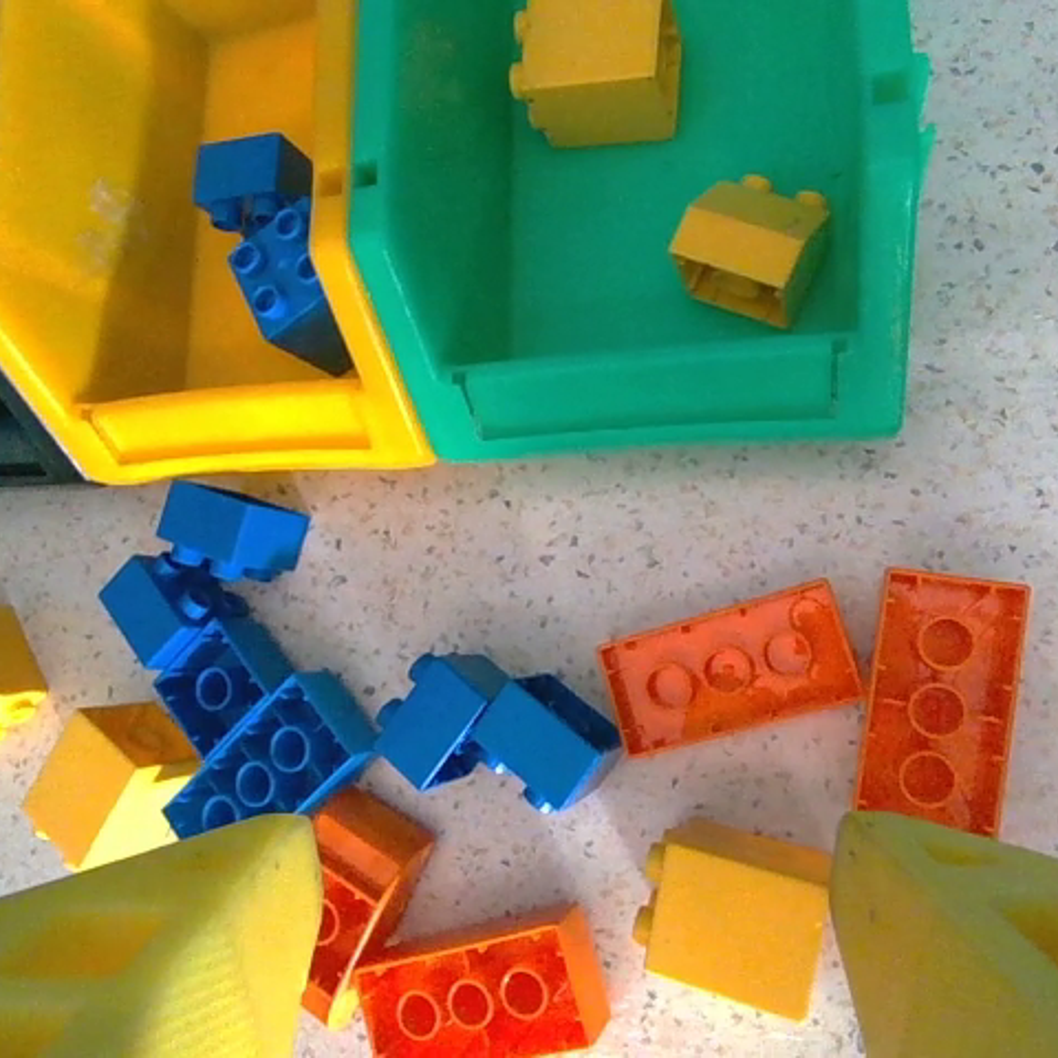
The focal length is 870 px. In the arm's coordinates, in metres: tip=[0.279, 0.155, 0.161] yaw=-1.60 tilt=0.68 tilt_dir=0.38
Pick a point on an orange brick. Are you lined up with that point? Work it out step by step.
Orange brick: at (770, 660)
Spot straight below the gripper: (742, 744)
Offset right in the picture ≈ 0.008 m
Offset up in the picture ≈ 0.022 m
Picture right, in the arm's axes = (cos(yaw), sin(yaw)) = (cos(-1.60), sin(-1.60)) = (-0.029, -1.000)
Picture up, in the arm's axes = (-sin(yaw), cos(yaw)) = (1.000, -0.029)
Move = offset right × picture right + offset up × picture up = 0.008 × (-0.029, -1.000) + 0.022 × (1.000, -0.029) = (0.022, -0.009) m
Target = tip + move = (0.279, 0.155) + (0.022, -0.009) = (0.301, 0.146) m
Length of the move = √(0.022² + (-0.009)²) = 0.024 m
Lined up (within 0.02 m)? 0.024 ≥ 0.02, so no
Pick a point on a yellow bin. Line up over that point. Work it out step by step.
Yellow bin: at (100, 296)
Spot straight below the gripper: (742, 744)
Offset right in the picture ≈ -0.185 m
Offset up in the picture ≈ 0.137 m
Picture right, in the arm's axes = (cos(yaw), sin(yaw)) = (cos(-1.60), sin(-1.60)) = (-0.029, -1.000)
Picture up, in the arm's axes = (-sin(yaw), cos(yaw)) = (1.000, -0.029)
Move = offset right × picture right + offset up × picture up = -0.185 × (-0.029, -1.000) + 0.137 × (1.000, -0.029) = (0.142, 0.181) m
Target = tip + move = (0.279, 0.155) + (0.142, 0.181) = (0.421, 0.336) m
Length of the move = √(0.142² + 0.181²) = 0.230 m
Lined up before the move (within 0.02 m)? 0.230 ≥ 0.02, so no
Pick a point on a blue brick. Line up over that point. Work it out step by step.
Blue brick: at (232, 534)
Spot straight below the gripper: (742, 744)
Offset right in the picture ≈ -0.143 m
Offset up in the picture ≈ 0.061 m
Picture right, in the arm's axes = (cos(yaw), sin(yaw)) = (cos(-1.60), sin(-1.60)) = (-0.029, -1.000)
Picture up, in the arm's axes = (-sin(yaw), cos(yaw)) = (1.000, -0.029)
Move = offset right × picture right + offset up × picture up = -0.143 × (-0.029, -1.000) + 0.061 × (1.000, -0.029) = (0.065, 0.141) m
Target = tip + move = (0.279, 0.155) + (0.065, 0.141) = (0.344, 0.296) m
Length of the move = √(0.065² + 0.141²) = 0.155 m
Lined up before the move (within 0.02 m)? 0.155 ≥ 0.02, so no
